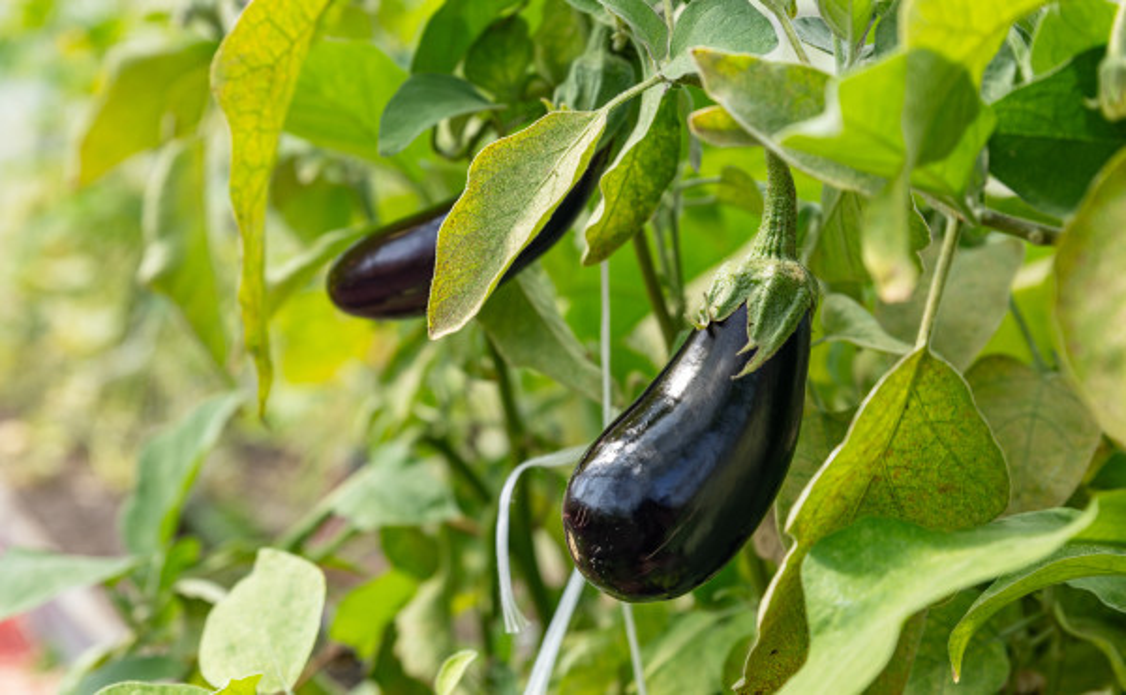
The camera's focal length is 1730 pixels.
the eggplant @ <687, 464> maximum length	14.5 cm
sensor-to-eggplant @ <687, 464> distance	72.4 cm
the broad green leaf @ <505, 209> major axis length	11.6 cm
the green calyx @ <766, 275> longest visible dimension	9.3 cm
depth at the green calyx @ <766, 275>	75.9 cm
